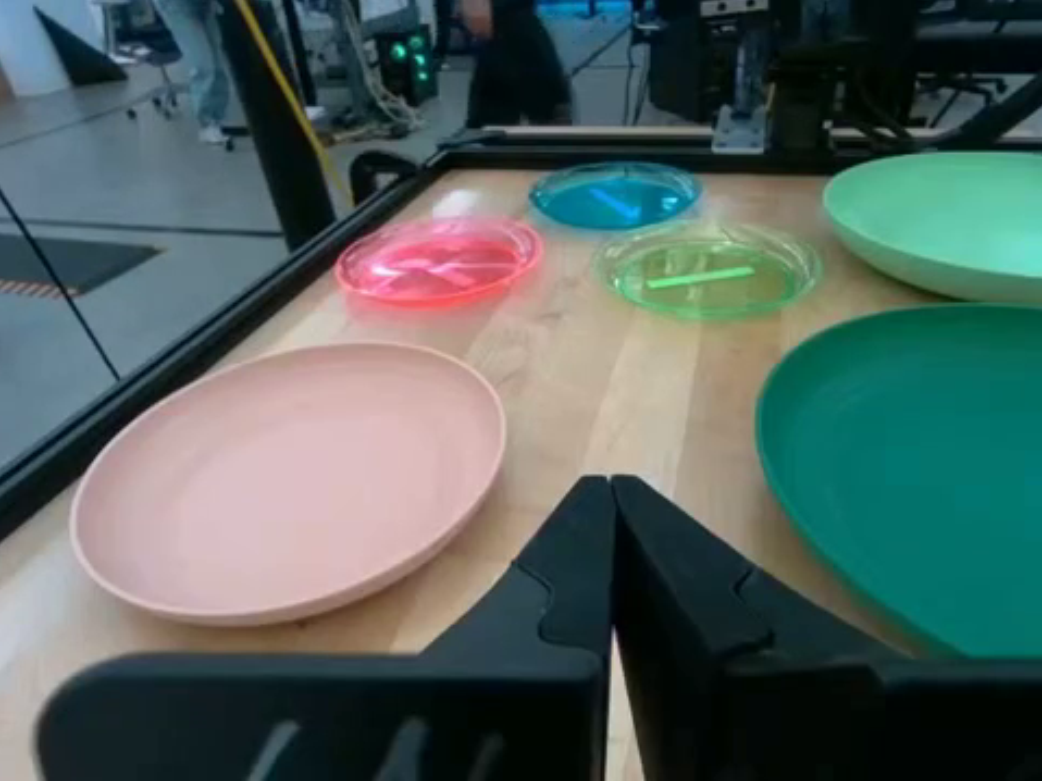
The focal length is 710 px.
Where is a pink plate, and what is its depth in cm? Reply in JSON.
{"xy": [288, 486], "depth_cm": 36.2}
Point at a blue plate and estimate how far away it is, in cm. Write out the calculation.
Pixel: (621, 194)
Endpoints: (531, 196), (697, 196)
Size in pixels = 697 − 531 = 166 px
Actual size ≈ 15.8 cm
Distance from the camera = focal length × actual size ÷ size in pixels = 710 × 15.8 ÷ 166 = 67.6 cm
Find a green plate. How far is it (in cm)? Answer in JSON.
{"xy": [995, 436], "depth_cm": 34.5}
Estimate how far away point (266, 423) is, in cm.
41.1
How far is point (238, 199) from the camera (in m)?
3.847
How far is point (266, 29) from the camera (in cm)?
143.9
